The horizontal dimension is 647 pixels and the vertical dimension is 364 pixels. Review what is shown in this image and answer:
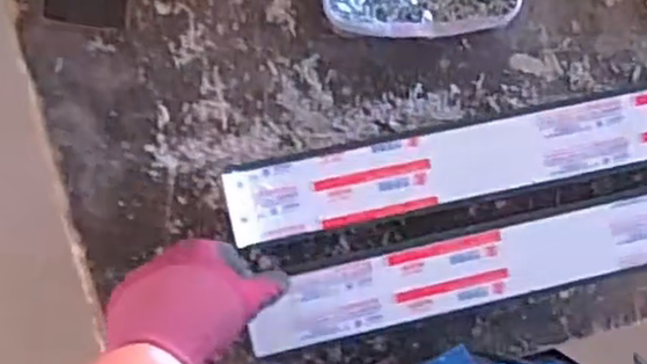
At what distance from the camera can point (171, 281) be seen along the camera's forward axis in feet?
2.017

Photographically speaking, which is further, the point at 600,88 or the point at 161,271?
the point at 600,88

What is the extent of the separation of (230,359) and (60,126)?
26.4 centimetres

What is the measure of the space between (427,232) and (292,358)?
178 millimetres

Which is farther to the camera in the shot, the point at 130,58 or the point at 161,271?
the point at 130,58

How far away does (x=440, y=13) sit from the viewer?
723 mm

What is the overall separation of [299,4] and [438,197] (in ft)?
0.733

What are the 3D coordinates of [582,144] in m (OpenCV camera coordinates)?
(0.243, -0.036, 0.714)

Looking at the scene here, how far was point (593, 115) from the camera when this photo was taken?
71.0 centimetres

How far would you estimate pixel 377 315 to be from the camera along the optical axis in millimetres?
732

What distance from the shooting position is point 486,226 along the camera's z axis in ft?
2.457

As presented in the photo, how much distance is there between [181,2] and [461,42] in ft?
0.855

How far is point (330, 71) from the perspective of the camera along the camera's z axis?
763mm

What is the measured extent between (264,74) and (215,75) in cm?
4.4

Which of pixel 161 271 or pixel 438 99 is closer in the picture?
pixel 161 271

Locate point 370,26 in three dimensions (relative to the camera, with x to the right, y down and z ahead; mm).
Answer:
(44, -140, 719)

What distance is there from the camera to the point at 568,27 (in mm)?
738

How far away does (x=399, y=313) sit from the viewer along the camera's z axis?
73.4 cm

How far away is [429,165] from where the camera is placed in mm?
727

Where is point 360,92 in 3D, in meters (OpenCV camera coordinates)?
(0.037, -0.085, 0.761)

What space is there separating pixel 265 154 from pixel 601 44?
33.8 centimetres
